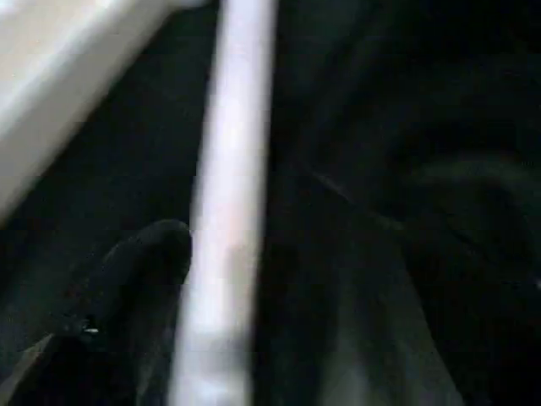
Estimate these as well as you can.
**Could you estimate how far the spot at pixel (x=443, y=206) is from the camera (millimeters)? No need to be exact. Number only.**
215

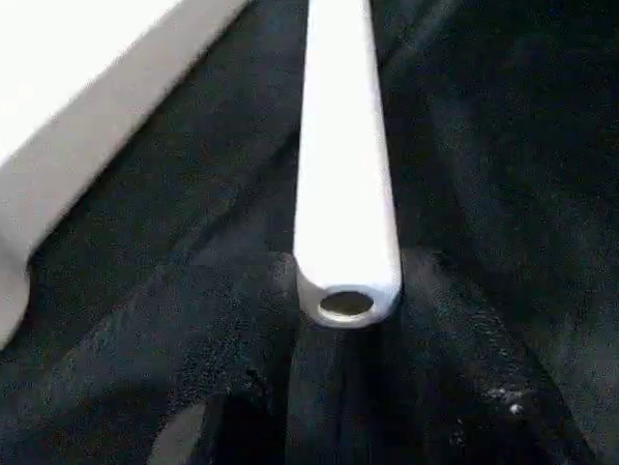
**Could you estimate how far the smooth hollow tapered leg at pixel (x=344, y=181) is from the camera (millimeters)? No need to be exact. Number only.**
117

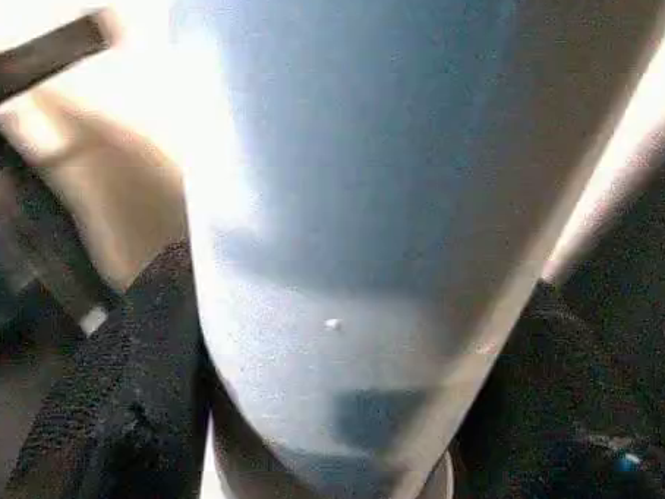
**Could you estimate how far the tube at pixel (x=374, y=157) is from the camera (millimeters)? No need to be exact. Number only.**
52

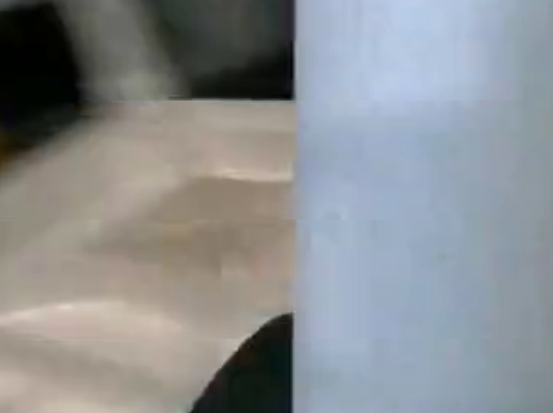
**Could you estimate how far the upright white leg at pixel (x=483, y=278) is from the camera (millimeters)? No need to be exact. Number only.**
62

